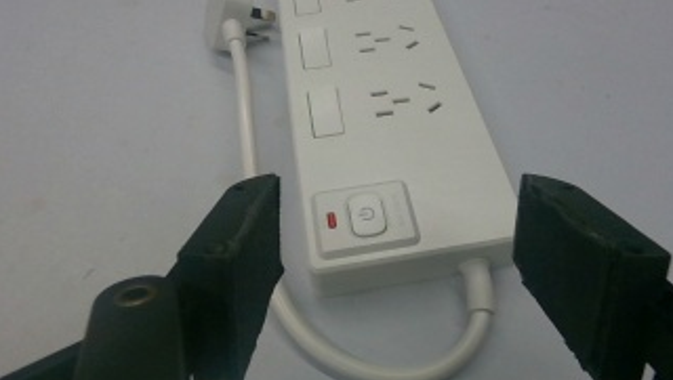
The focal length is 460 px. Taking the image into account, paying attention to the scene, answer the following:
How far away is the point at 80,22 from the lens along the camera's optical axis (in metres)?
0.300

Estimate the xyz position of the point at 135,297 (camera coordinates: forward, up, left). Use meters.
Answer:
(0.069, -0.016, 0.029)

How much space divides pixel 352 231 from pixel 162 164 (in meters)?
0.112

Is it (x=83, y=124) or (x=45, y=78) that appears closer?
(x=83, y=124)

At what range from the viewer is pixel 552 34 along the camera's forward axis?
0.267 metres

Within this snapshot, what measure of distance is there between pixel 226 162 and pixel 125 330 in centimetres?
17.2

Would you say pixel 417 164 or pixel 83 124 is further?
pixel 83 124

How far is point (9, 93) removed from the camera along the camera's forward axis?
0.265 metres

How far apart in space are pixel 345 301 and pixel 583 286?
0.121 metres

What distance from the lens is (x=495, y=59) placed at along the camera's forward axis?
25.8 centimetres

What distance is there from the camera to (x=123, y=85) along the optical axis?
0.264 m

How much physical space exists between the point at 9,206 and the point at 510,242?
0.743 feet

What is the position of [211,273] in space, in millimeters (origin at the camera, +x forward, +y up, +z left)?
(70, -13, 19)

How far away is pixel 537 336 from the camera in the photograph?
17.3 cm

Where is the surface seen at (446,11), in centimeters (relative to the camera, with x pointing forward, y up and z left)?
(28.4, 11.4, -7.0)

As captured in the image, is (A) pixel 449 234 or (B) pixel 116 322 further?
(A) pixel 449 234

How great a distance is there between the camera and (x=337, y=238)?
6.80 inches

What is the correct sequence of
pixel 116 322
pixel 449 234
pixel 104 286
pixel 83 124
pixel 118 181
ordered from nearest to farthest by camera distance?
pixel 116 322 → pixel 449 234 → pixel 104 286 → pixel 118 181 → pixel 83 124

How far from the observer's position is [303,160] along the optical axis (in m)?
0.196

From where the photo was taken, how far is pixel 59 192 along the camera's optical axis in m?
0.225

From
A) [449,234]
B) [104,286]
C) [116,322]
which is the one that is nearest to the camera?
[116,322]

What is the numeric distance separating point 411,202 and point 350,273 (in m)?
0.037

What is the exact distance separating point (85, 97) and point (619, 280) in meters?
0.274
